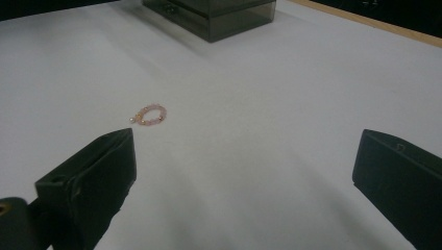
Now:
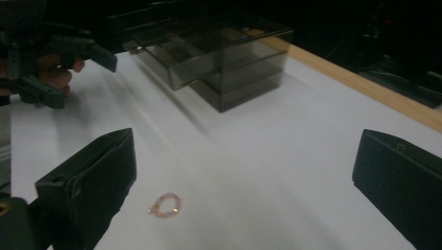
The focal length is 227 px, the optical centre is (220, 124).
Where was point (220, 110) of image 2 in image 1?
[210, 41]
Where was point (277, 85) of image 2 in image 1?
[271, 20]
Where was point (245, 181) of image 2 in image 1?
[236, 94]
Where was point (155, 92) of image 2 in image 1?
[142, 30]
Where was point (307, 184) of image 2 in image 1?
[302, 94]
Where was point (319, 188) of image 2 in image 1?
[316, 96]
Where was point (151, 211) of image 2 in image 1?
[134, 121]
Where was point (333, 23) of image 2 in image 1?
out of view
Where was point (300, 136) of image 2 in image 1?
[296, 58]
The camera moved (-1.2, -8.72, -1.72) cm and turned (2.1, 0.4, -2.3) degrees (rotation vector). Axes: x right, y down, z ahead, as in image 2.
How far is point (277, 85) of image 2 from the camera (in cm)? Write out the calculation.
Same point in image 1: (271, 20)
Lens distortion: small
With the camera's turn undone = (271, 20) rotated by (-2.1, -0.4, 2.3) degrees = (272, 32)
Shift in y = 32 − 85 = -53 px
Pixels from centre = 32 − 124 = -92 px
Depth = (focal length × move down − pixels from centre × move ahead) / shift = (227 × (-8.72) − (-92) × (-1.72)) / (-53) = (-1979.44 − 158.24) / (-53) = -2137.68 / (-53) = 40.3 cm
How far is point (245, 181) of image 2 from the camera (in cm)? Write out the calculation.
Same point in image 1: (236, 94)
Lens distortion: small
With the camera's turn undone = (236, 94) rotated by (-2.1, -0.4, 2.3) degrees = (235, 103)
Shift in y = 103 − 181 = -78 px
Pixels from centre = 103 − 124 = -21 px
Depth = (focal length × move down − pixels from centre × move ahead) / shift = (227 × (-8.72) − (-21) × (-1.72)) / (-78) = (-1979.44 − 36.12) / (-78) = -2015.56 / (-78) = 25.8 cm
